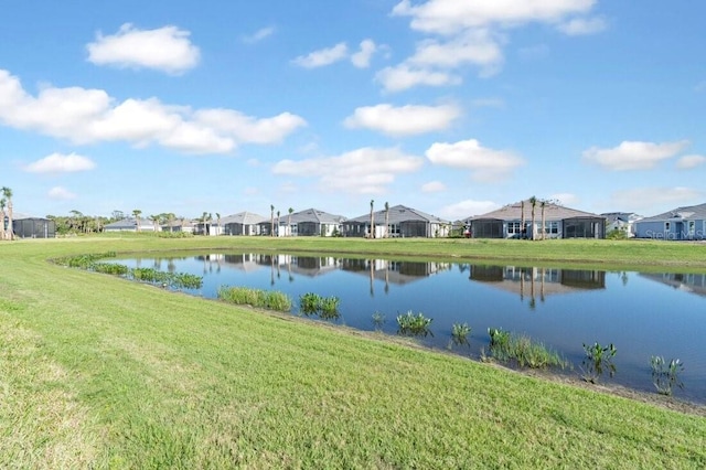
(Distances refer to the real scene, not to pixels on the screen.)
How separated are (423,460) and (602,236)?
209 ft

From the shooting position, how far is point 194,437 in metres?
5.08

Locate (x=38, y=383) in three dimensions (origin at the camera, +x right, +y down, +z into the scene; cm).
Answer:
(-423, 199, 599)

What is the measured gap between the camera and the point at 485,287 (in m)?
24.0

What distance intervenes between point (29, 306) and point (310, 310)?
9.01 metres

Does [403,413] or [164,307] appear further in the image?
[164,307]

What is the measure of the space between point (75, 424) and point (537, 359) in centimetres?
915

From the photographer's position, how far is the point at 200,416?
5598mm

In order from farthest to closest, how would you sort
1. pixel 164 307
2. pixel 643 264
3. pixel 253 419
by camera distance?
pixel 643 264 → pixel 164 307 → pixel 253 419

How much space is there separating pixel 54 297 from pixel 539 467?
13510mm

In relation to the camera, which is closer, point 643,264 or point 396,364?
point 396,364

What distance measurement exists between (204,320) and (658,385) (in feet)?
34.0

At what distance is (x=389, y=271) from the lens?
105 ft

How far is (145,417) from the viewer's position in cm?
545

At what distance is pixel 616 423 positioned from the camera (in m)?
5.85

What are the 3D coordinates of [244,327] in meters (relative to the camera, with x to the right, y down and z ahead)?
(-2.64, 2.24, 10.84)

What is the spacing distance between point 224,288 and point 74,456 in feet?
56.3

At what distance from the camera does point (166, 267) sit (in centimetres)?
3441

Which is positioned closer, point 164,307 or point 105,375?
point 105,375

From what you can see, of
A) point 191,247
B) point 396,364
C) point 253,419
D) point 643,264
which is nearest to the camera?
point 253,419

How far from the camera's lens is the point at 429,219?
73.1 m

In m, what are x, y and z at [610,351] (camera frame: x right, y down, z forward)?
(6.42, 2.90, 11.12)

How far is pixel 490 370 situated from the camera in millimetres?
8078
